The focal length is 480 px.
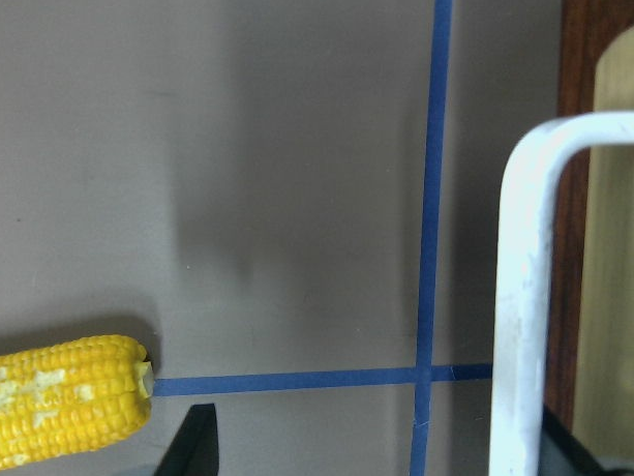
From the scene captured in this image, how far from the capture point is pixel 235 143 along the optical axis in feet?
0.81

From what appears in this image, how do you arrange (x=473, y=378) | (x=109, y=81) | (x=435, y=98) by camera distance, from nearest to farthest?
(x=109, y=81), (x=435, y=98), (x=473, y=378)

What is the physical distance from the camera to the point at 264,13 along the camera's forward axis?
0.24 metres

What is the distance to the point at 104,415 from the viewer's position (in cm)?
20.8

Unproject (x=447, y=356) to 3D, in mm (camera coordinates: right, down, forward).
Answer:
(78, 71, 285)

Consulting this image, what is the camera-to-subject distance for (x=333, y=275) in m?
0.27

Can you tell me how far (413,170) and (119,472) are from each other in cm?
23.1

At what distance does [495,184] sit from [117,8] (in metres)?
0.22

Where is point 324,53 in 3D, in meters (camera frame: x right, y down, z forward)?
(0.004, -0.095, 0.246)

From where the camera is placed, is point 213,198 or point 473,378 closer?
point 213,198

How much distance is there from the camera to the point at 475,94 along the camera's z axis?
263 millimetres

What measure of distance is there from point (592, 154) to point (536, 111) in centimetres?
8.5

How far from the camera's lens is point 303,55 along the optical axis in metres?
0.24

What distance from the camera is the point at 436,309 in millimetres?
279

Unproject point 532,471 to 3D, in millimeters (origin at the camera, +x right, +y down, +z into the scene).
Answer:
(59, 64, 130)

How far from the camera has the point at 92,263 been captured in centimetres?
24.3

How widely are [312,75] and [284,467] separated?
0.22 meters

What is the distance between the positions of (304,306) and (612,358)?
14.7cm

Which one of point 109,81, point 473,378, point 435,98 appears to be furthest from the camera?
point 473,378

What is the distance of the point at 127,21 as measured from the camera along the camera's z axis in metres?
0.23

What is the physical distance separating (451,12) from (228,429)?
25.8 centimetres

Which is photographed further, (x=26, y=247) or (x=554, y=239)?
(x=554, y=239)

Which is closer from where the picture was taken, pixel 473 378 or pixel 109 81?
pixel 109 81
